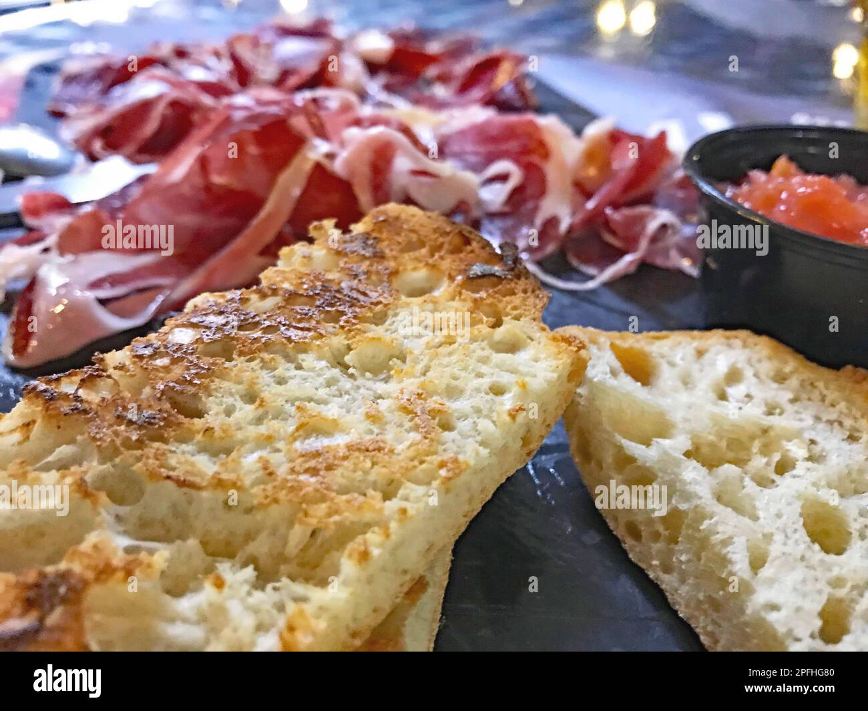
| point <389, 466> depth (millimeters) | 228 |
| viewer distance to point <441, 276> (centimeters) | 27.7 |
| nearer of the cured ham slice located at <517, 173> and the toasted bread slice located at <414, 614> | toasted bread slice |
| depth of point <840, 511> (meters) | 0.244 |
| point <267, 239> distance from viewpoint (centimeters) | 33.2 |
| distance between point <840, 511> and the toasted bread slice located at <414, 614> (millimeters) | 93 |
